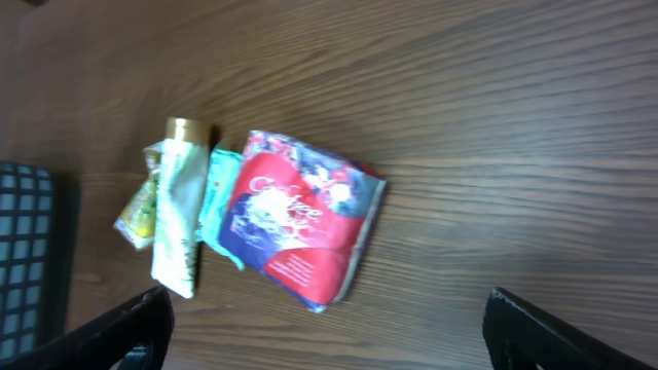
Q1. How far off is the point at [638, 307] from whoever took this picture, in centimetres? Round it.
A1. 21 cm

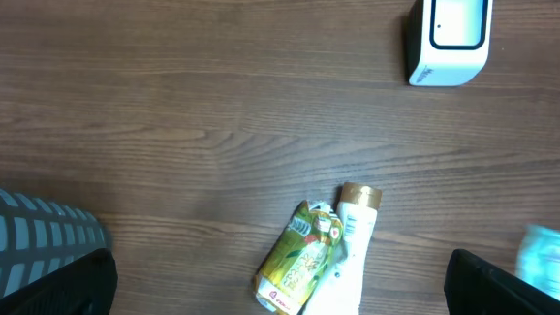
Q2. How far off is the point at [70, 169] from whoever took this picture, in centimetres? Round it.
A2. 42 cm

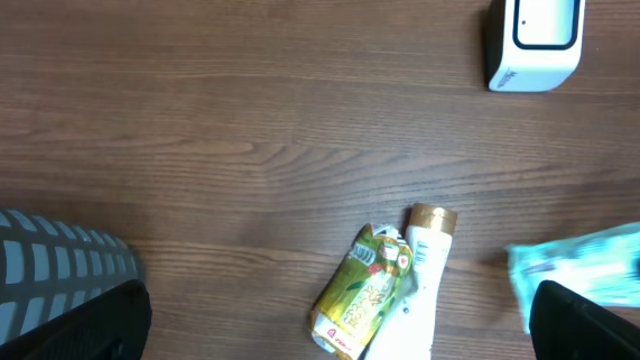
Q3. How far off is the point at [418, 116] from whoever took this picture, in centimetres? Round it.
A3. 44 cm

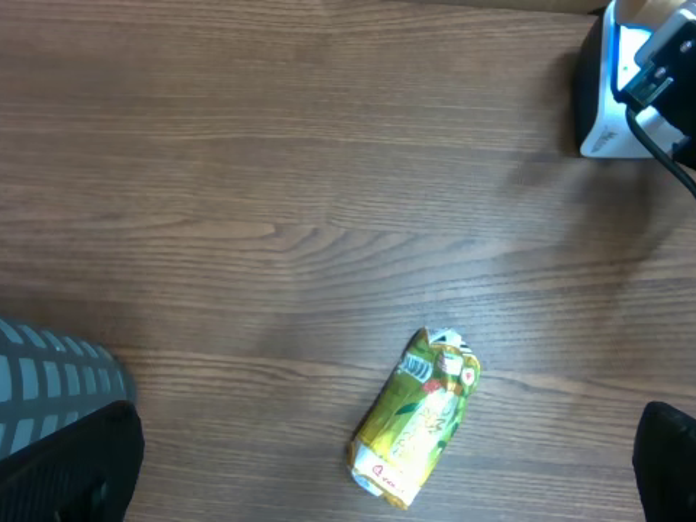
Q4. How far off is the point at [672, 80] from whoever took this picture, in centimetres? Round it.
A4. 28 cm

